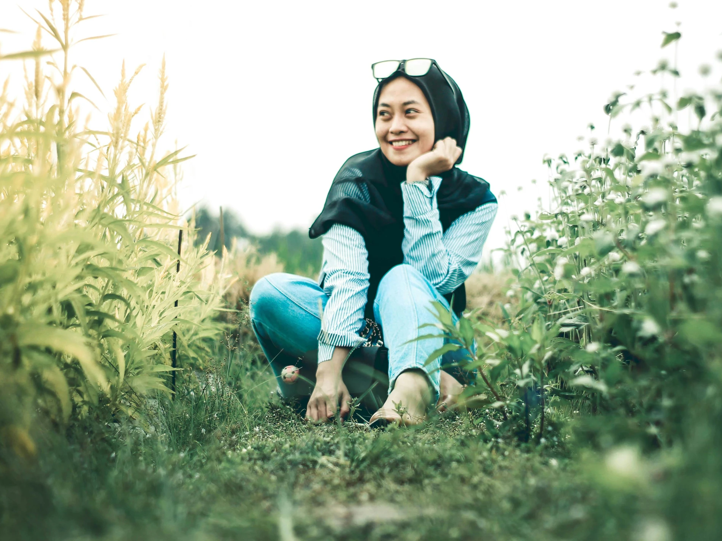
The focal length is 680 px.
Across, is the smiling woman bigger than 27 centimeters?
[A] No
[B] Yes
B
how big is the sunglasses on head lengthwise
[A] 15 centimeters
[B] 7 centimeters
A
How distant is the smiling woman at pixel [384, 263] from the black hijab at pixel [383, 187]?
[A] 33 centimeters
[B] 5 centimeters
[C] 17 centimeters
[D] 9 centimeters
C
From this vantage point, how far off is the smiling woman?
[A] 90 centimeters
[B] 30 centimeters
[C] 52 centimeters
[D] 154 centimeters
D
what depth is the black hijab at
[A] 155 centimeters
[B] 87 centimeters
A
